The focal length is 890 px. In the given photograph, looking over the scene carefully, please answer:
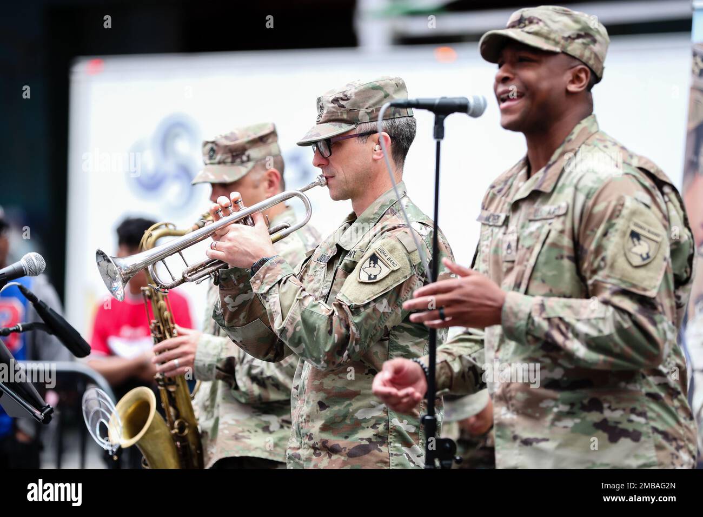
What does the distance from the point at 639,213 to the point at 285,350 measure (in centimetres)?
176

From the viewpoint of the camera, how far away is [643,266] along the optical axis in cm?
279

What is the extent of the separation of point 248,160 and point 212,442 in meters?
1.61

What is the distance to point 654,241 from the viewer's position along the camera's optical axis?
2.81 m

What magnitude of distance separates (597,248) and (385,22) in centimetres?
497

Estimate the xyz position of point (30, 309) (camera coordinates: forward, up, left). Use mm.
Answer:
(7000, -397, 2527)

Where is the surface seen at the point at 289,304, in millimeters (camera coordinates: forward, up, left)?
(3393, -176, 238)

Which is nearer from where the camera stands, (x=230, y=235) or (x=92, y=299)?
(x=230, y=235)

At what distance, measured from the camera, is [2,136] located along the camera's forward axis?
9430mm

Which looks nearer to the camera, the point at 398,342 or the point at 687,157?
the point at 398,342

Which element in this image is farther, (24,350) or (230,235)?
(24,350)

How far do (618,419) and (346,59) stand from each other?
4.99 m

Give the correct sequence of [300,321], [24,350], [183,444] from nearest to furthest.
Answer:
[300,321] → [183,444] → [24,350]

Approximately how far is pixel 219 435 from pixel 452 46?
383cm

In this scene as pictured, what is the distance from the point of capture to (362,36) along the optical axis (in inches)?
299

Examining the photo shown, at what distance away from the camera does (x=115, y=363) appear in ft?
22.4

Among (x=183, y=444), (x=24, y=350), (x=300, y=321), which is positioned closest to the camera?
(x=300, y=321)

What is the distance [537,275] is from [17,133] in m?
7.75

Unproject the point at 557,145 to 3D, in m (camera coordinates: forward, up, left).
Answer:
(3.18, 0.40, -0.74)

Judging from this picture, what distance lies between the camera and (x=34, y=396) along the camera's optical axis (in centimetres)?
355

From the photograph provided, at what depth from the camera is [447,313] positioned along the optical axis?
9.41ft

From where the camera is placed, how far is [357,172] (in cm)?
379
